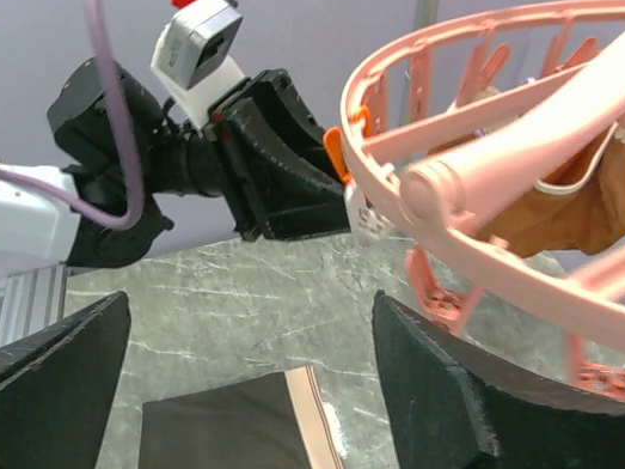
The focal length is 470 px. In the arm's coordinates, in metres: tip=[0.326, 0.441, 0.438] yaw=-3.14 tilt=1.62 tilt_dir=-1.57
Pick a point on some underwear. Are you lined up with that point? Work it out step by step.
Underwear: pixel (238, 458)
Going straight down, the gripper lands: below the image
Error right in the image ~ -0.073 m
Error up in the image ~ 0.092 m
Image right, in the arm's axes = (cos(yaw), sin(yaw)) = (cos(-3.14), sin(-3.14)) = (-1.000, -0.002)
Image up, in the arm's axes = (-sin(yaw), cos(yaw)) = (0.002, -1.000)
Move = error right * image right + error up * image up = -0.073 * (-1.000, -0.002) + 0.092 * (0.002, -1.000) = (0.073, -0.092) m
Target = tip + move = (0.326, 0.441) + (0.073, -0.092) = (0.399, 0.349) m
Length of the move = sqrt(0.073**2 + (-0.092)**2) = 0.117 m
Lined up (within 0.02 m)? 0.117 >= 0.02, so no
